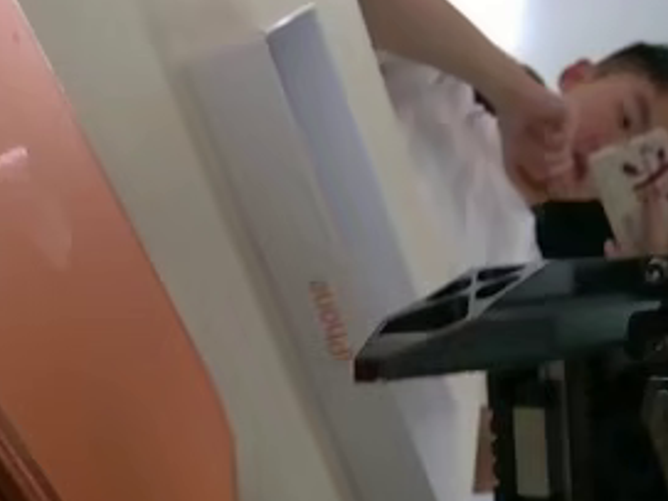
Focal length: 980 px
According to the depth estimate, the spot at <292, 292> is 0.318 m from the camera.
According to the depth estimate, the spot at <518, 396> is 0.217 m from the camera.
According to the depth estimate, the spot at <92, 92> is 0.234 m from the camera.
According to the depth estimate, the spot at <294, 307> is 0.317 m from the camera.
